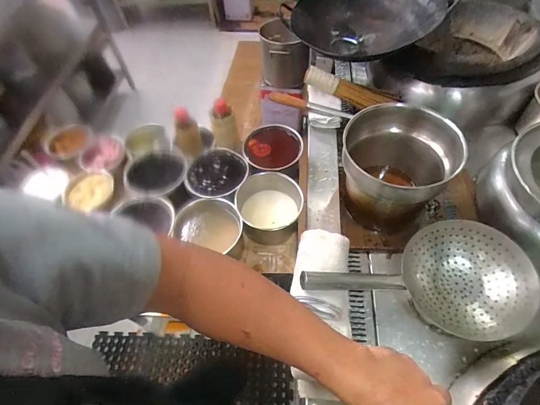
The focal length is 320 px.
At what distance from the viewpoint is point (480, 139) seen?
1.018m

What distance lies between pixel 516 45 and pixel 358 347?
1.162 metres

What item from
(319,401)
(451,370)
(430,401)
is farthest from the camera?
(451,370)

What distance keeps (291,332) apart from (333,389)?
67mm

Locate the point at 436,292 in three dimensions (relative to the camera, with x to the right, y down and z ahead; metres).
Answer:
(0.344, 0.186, 0.661)

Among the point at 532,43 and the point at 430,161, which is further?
the point at 532,43

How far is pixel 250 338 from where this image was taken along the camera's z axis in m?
0.334

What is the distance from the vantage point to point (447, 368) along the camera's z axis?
0.608m

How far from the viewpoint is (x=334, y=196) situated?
0.778 metres

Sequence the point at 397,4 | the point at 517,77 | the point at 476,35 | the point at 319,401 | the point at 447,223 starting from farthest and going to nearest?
the point at 476,35
the point at 397,4
the point at 517,77
the point at 447,223
the point at 319,401

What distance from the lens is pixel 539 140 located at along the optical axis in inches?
29.30

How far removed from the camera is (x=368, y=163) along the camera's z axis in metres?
0.817

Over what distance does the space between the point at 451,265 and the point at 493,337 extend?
6.09 inches

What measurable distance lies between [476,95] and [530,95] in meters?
0.129

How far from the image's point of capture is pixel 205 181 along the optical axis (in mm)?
788

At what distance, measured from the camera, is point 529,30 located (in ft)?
3.196

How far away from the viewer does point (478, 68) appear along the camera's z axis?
0.911 m

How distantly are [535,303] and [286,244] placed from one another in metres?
0.488

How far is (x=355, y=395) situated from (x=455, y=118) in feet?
3.247

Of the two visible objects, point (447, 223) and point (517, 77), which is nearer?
point (447, 223)

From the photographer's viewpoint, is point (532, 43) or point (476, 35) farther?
point (476, 35)

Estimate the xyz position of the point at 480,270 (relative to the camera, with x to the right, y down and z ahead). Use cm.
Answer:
(44.0, 14.3, 66.7)

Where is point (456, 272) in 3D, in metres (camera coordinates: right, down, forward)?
(0.396, 0.149, 0.678)
